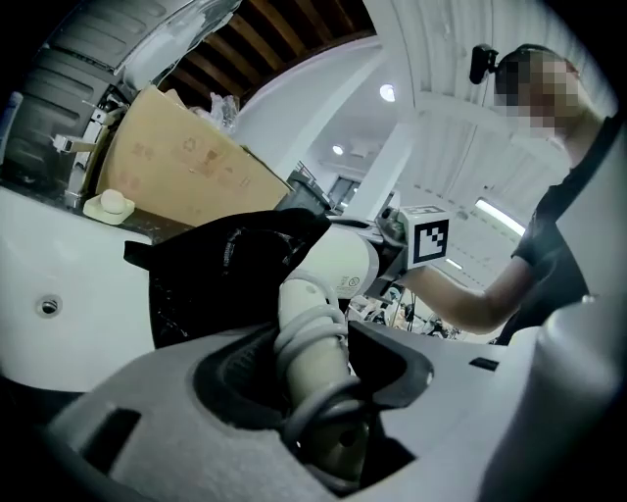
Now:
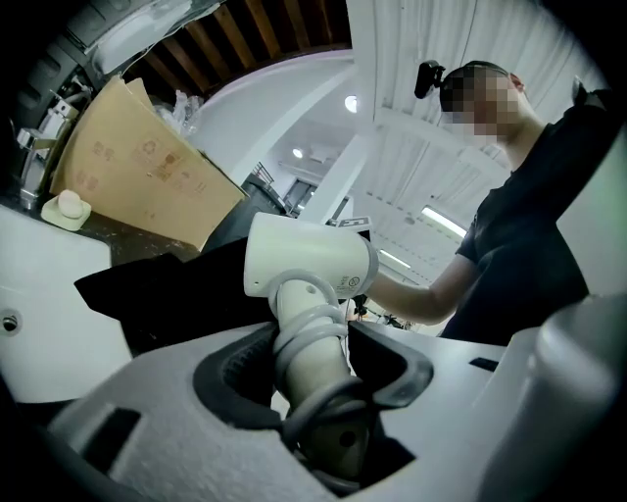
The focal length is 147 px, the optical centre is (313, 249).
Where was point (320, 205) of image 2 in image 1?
[365, 201]
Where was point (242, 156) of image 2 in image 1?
[283, 155]
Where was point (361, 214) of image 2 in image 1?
[409, 209]
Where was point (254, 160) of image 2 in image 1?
[294, 159]
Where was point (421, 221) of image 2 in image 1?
[475, 215]
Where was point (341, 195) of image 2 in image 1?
[386, 190]
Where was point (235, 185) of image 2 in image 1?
[280, 180]
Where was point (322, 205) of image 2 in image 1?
[367, 201]
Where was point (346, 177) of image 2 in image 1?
[392, 169]
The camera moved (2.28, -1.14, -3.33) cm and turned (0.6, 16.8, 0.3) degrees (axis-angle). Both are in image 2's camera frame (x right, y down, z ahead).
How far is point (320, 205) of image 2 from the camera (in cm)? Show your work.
In image 1: (365, 201)
Lens distortion: small
Corrected for the turn = (365, 201) rotated by (-0.6, -16.8, -0.3) degrees = (320, 205)
Parallax in x = 320 − 320 = 0 px, too small to triangulate
Estimated depth ≈ 144.9 cm
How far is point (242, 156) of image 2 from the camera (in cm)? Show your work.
In image 1: (283, 155)
Lens distortion: too large to triangulate
Estimated depth ≈ 64.3 cm
